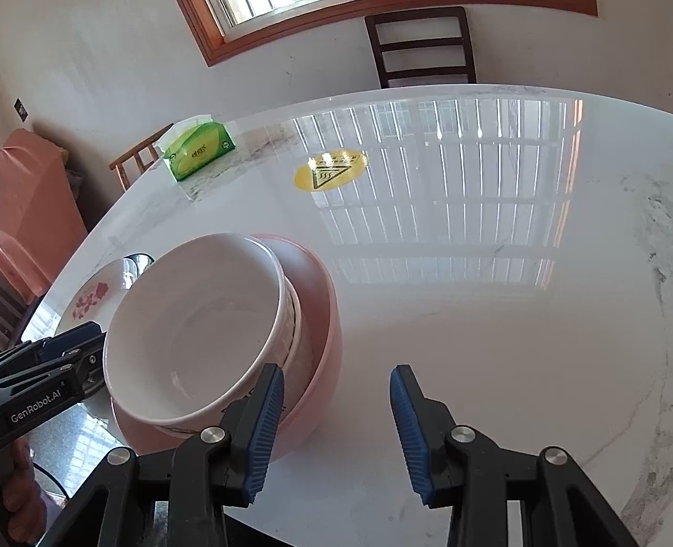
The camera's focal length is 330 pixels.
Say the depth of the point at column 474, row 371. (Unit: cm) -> 18.1
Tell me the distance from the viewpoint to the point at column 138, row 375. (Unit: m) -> 0.147
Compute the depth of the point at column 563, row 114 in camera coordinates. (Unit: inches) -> 14.2
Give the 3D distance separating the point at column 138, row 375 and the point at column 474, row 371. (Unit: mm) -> 196
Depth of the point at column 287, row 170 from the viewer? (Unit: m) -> 0.429
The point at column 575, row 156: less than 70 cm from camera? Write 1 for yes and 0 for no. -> 1
